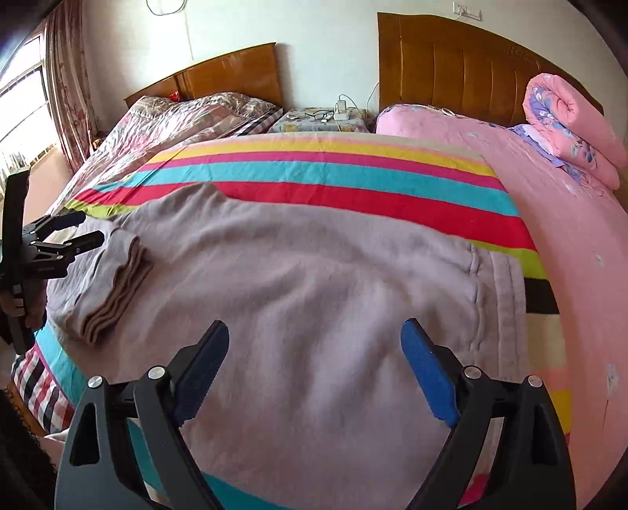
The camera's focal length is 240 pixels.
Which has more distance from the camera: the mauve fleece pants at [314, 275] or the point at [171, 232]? the point at [171, 232]
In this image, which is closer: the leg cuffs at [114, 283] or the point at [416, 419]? the point at [416, 419]
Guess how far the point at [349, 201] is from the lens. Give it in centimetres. roughly 29.3 centimeters
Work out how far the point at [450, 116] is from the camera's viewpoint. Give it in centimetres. roughly 91.1 centimeters
